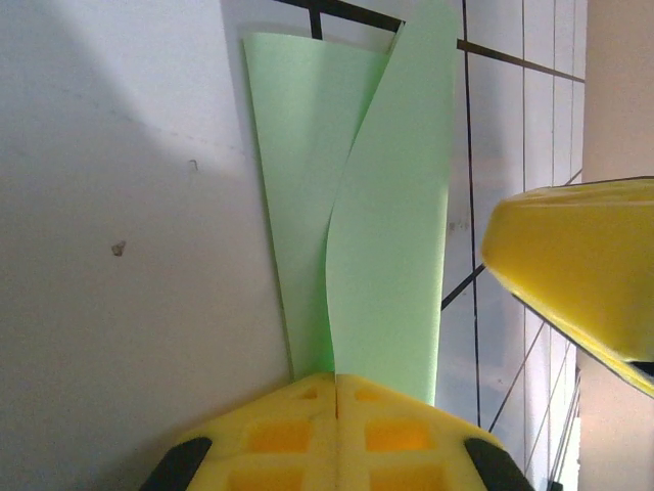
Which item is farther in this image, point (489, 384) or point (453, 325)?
point (489, 384)

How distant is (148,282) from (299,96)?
5.1cm

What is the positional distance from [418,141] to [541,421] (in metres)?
0.353

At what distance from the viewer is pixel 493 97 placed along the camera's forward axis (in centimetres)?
19.8

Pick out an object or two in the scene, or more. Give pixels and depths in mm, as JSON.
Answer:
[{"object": "paper plane", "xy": [388, 236], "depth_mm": 104}]

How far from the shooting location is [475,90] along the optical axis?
178 mm

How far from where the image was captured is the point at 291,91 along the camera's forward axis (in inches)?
3.45

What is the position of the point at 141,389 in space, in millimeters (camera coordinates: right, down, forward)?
(-30, 23, 65)

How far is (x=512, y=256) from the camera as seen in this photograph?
0.092m

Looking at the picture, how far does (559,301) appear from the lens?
86 millimetres

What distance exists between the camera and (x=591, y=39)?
480 mm

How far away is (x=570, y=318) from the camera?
0.085 metres

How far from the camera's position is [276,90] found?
0.084 m

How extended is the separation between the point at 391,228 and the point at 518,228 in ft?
0.098

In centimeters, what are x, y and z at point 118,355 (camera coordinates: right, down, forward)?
(-3.2, 1.7, 6.2)

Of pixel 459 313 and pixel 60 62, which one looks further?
pixel 459 313

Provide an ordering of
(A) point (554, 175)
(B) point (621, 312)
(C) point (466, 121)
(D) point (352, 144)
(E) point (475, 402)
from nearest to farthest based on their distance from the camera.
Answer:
1. (B) point (621, 312)
2. (D) point (352, 144)
3. (C) point (466, 121)
4. (E) point (475, 402)
5. (A) point (554, 175)

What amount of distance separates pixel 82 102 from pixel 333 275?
61 millimetres
